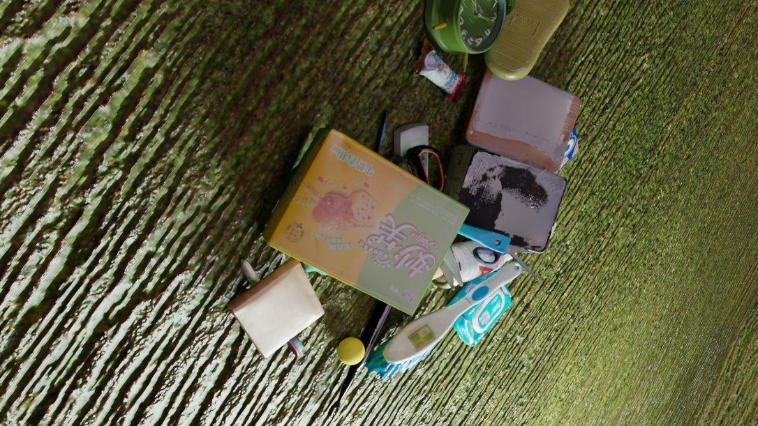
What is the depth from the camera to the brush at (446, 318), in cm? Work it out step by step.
Edge pixels: (375, 372), (516, 261)
True size across the view ≈ 29.3 cm
Apparent size = √((516 − 375)² + (372 − 261)²) = 179 px
Focal length ≈ 640 px
Distance from the camera = focal length × true size / apparent size = 640 × 29.3 / 179 = 104.8 cm
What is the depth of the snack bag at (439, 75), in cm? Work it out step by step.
Edge pixels: (419, 56), (462, 89)
True size across the view ≈ 7.6 cm
Apparent size = √((462 − 419)² + (89 − 56)²) = 54 px
Distance from the camera = focal length × true size / apparent size = 640 × 7.6 / 54 = 90.1 cm
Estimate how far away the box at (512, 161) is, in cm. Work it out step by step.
Edge pixels: (556, 87), (511, 250)
True size across the view ≈ 26.2 cm
Apparent size = √((556 − 511)² + (250 − 87)²) = 169 px
Distance from the camera = focal length × true size / apparent size = 640 × 26.2 / 169 = 99.2 cm
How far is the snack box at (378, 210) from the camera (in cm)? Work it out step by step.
Edge pixels: (290, 181), (440, 262)
True size across the view ≈ 21.3 cm
Apparent size = √((440 − 290)² + (262 − 181)²) = 170 px
Distance from the camera = focal length × true size / apparent size = 640 × 21.3 / 170 = 80.2 cm
